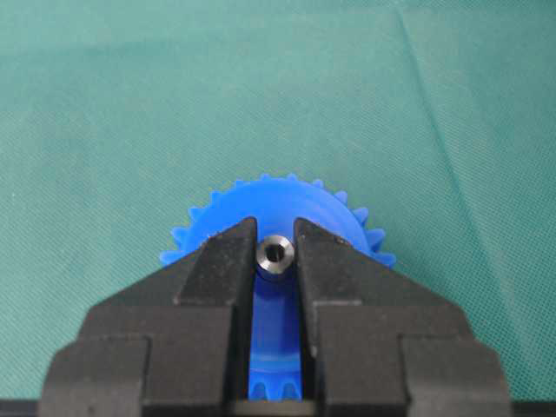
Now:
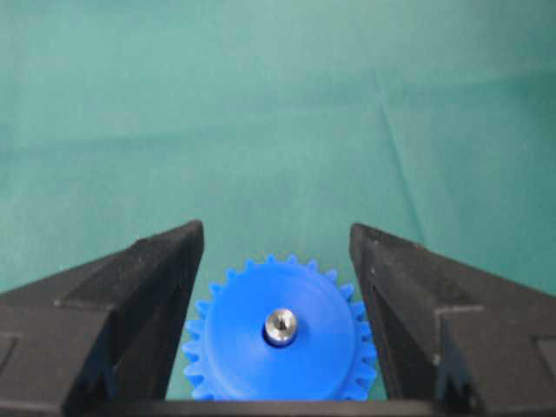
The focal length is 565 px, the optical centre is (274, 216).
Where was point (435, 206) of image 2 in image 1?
[462, 124]
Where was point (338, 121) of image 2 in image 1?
[346, 27]
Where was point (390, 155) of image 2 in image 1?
[408, 67]
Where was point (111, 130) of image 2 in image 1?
[79, 37]
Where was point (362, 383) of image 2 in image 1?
hidden
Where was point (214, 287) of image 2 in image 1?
[193, 210]
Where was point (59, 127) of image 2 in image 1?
[17, 34]
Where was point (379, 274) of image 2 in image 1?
on the gripper
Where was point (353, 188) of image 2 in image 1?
[364, 104]
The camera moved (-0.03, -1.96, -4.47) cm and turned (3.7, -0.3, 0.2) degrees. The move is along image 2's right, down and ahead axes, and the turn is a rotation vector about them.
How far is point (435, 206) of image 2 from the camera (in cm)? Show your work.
In image 1: (462, 124)
Lens distortion: small
Without the rotation = (462, 124) rotated by (-3.7, 0.3, -0.2) degrees = (463, 160)
Parallax in y = 160 - 206 = -46 px
Pixels from centre = 160 - 216 = -56 px
Depth = (focal length · move down - pixels from centre · move ahead) / parallax = (565 · (-1.96) - (-56) · (-4.47)) / (-46) = (-1107.4 - 250.32) / (-46) = -1357.72 / (-46) = 29.5 cm
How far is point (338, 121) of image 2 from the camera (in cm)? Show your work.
In image 1: (346, 27)
Lens distortion: small
Without the rotation = (346, 27) rotated by (-3.7, 0.3, -0.2) degrees = (347, 66)
Parallax in y = 66 - 121 = -55 px
Pixels from centre = 66 - 216 = -150 px
Depth = (focal length · move down - pixels from centre · move ahead) / parallax = (565 · (-1.96) - (-150) · (-4.47)) / (-55) = (-1107.4 - 670.5) / (-55) = -1777.9 / (-55) = 32.3 cm
